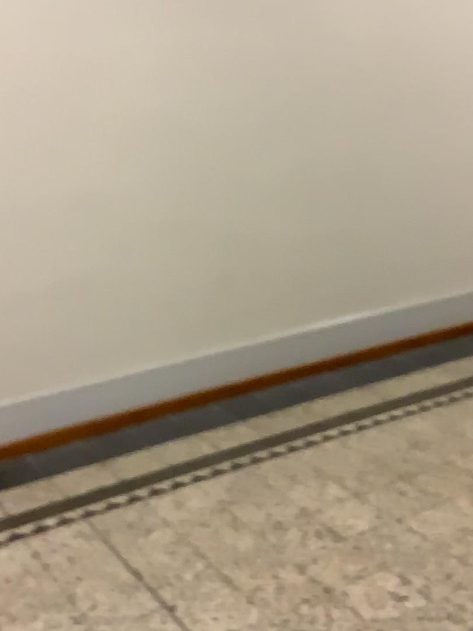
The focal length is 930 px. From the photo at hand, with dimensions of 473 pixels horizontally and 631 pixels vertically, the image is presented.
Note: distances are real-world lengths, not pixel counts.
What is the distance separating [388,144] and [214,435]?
165 cm

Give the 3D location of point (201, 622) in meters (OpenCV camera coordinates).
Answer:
(-0.09, 0.82, 2.55)

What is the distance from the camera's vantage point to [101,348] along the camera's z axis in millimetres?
3871

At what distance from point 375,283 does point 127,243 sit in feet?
4.37

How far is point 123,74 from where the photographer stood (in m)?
3.65

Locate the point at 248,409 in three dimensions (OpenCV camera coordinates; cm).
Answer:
(6, 40, 401)

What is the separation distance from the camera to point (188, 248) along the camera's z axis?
3.98 metres

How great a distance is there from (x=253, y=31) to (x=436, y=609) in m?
2.46

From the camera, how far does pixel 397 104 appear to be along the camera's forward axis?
14.3 ft

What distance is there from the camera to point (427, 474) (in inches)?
129

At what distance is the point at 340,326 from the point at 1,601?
221 centimetres

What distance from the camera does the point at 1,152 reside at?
3484 mm

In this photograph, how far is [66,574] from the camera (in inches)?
111

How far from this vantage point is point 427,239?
15.2 feet

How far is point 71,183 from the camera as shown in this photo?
364 cm

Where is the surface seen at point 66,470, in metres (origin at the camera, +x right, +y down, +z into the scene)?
(-0.63, 0.57, 3.53)
